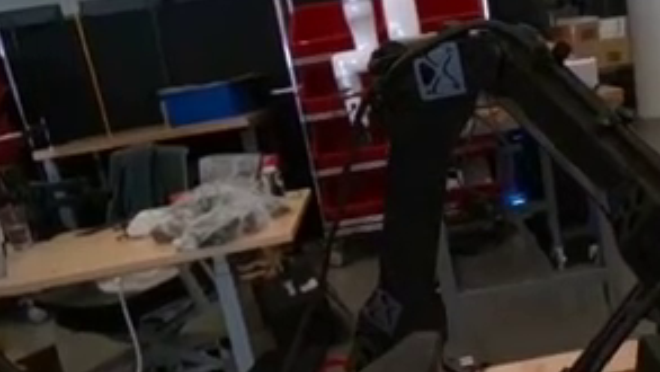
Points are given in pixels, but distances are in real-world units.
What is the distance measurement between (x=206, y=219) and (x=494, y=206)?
5.364ft

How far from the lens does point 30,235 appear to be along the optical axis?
9.399 feet

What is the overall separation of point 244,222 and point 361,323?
5.324 ft

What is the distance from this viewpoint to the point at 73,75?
4625mm

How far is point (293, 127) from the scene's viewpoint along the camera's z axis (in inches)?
154.71

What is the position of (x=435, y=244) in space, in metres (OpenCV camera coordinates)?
(0.090, 0.049, 0.612)

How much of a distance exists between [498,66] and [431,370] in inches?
16.37

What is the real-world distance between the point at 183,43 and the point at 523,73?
13.992 feet

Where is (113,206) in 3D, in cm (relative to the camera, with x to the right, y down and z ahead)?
(-84.3, 9.1, 317.8)

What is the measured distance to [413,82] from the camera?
53.3 centimetres

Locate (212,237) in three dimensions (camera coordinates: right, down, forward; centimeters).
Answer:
(-32.9, 15.6, 225.0)

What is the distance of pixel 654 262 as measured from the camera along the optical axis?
40.5 cm

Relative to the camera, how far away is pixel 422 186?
0.58m

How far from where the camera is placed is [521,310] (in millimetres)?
2925

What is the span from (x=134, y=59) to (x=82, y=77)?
30.7 cm

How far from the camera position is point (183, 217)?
2420 millimetres

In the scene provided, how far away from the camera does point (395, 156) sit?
0.58 metres

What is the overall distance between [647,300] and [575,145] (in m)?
0.11

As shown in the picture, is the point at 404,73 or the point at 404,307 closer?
the point at 404,73
